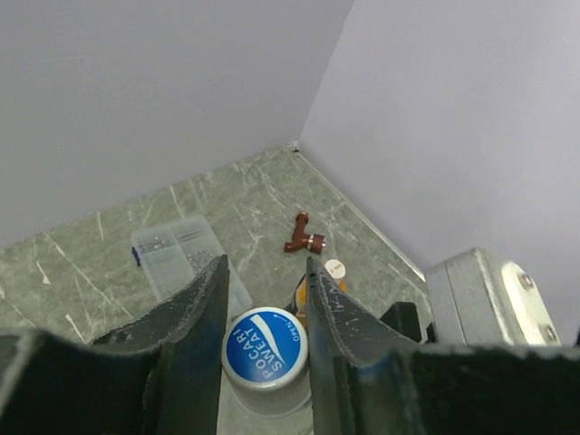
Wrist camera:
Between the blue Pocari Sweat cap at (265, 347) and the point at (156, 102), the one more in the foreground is the blue Pocari Sweat cap at (265, 347).
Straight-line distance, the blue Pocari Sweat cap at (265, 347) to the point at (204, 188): seventy-two centimetres.
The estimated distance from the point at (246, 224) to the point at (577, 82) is sixty centimetres.
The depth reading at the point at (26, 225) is sixty-two centimetres.
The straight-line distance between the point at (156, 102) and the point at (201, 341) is sixty-one centimetres.
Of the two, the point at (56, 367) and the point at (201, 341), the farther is the point at (201, 341).
